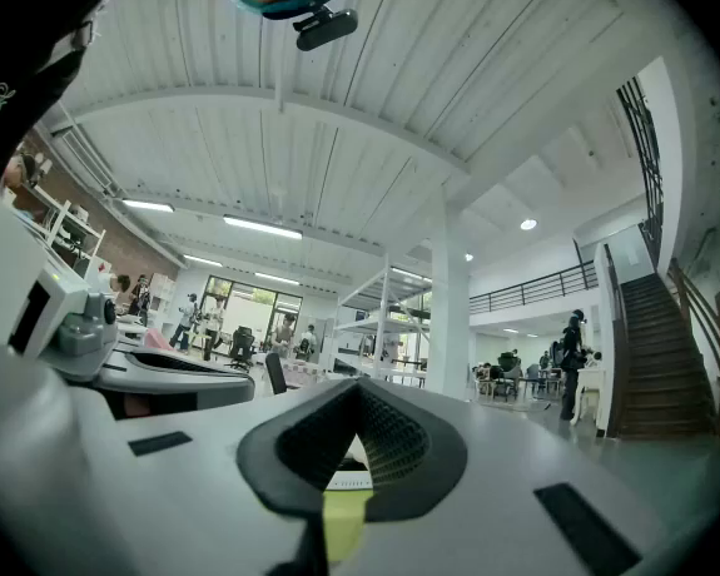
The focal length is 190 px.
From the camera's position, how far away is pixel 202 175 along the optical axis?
202.9 centimetres

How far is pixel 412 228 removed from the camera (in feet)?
7.84

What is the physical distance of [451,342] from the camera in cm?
132.0

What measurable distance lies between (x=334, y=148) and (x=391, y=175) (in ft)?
2.17

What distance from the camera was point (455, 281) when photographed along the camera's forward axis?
4.818ft

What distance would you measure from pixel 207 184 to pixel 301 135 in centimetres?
181.5

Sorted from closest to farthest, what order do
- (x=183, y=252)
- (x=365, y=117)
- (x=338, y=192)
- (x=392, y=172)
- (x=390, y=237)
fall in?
(x=365, y=117) < (x=392, y=172) < (x=338, y=192) < (x=390, y=237) < (x=183, y=252)

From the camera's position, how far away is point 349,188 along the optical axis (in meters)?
2.15

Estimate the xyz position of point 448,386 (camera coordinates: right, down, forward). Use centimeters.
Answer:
(65.4, 71.8, 122.9)

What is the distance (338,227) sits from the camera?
9.543 feet

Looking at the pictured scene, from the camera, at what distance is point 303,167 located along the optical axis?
1.93 metres

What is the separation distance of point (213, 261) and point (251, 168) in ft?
11.20

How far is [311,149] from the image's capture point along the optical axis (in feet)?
5.61

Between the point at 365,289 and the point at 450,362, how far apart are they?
127.9cm

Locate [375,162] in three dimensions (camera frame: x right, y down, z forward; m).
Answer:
(0.159, -1.304, 1.762)

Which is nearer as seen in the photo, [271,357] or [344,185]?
[271,357]

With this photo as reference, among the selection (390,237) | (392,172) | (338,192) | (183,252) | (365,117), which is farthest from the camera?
(183,252)

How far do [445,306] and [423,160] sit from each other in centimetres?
124.0

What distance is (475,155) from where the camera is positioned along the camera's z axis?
1387mm

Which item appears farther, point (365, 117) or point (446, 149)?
point (446, 149)

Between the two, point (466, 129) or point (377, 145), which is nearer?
point (466, 129)

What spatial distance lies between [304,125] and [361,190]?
3.147 feet

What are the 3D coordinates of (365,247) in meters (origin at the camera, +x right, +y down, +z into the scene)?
(0.085, -0.685, 3.151)
